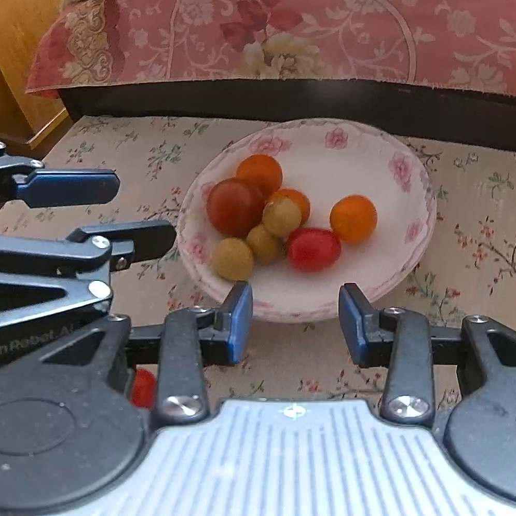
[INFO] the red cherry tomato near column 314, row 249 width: 0.036 m
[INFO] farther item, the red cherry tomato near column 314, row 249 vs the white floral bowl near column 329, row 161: the white floral bowl
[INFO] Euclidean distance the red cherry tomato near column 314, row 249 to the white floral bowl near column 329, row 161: 0.099 m
